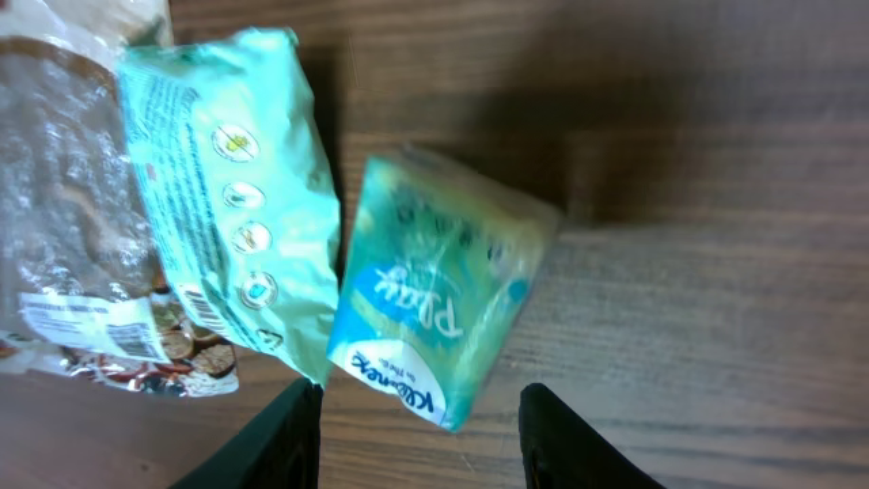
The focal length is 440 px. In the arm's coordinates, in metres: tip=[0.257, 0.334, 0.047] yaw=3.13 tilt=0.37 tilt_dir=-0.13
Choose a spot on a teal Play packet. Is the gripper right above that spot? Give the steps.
Teal Play packet: at (454, 235)
Spot straight below the gripper: (466, 337)
Error right in the image ≈ -0.004 m
Error up in the image ≈ 0.028 m
Image right, in the arm's axes = (cos(yaw), sin(yaw)) = (cos(3.13), sin(3.13)) = (-1.000, 0.012)
Image up, in the arm's axes = (-sin(yaw), cos(yaw)) = (-0.012, -1.000)
Move = error right · image right + error up · image up = -0.004 · (-1.000, 0.012) + 0.028 · (-0.012, -1.000) = (0.004, -0.028) m
Goal = tip + move = (0.257, 0.334) + (0.004, -0.028) = (0.261, 0.306) m
Length of the move = √(0.004² + (-0.028)²) = 0.028 m
Lined up (within 0.02 m)? 0.028 ≥ 0.02, so no
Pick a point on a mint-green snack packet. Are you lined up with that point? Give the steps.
Mint-green snack packet: at (224, 147)
Spot straight below the gripper: (466, 337)
Error right in the image ≈ -0.069 m
Error up in the image ≈ 0.047 m
Image right, in the arm's axes = (cos(yaw), sin(yaw)) = (cos(3.13), sin(3.13)) = (-1.000, 0.012)
Image up, in the arm's axes = (-sin(yaw), cos(yaw)) = (-0.012, -1.000)
Move = error right · image right + error up · image up = -0.069 · (-1.000, 0.012) + 0.047 · (-0.012, -1.000) = (0.068, -0.048) m
Goal = tip + move = (0.257, 0.334) + (0.068, -0.048) = (0.325, 0.286) m
Length of the move = √(0.068² + (-0.048)²) = 0.083 m
Lined up (within 0.02 m)? 0.083 ≥ 0.02, so no
